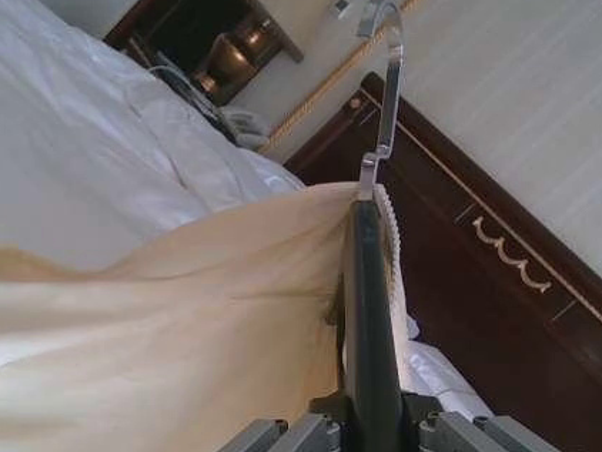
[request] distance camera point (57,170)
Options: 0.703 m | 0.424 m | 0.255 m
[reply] 0.703 m
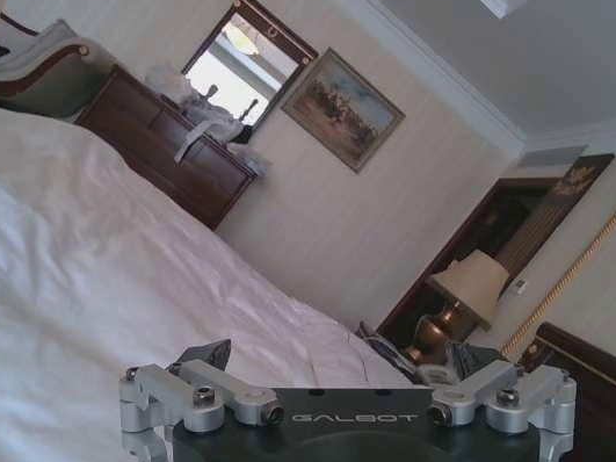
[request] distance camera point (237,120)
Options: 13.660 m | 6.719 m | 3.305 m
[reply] 3.305 m
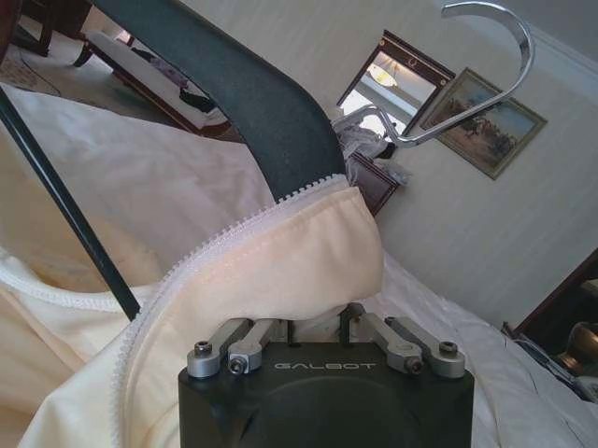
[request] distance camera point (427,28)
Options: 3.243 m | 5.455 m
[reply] 3.243 m
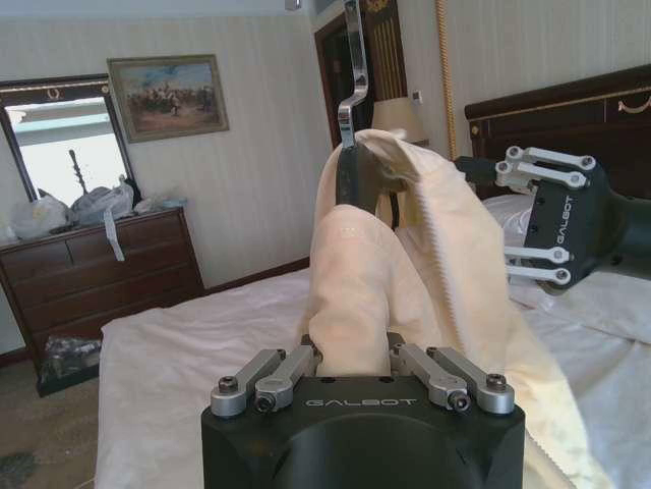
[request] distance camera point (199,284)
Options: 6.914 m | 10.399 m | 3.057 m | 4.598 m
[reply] 3.057 m
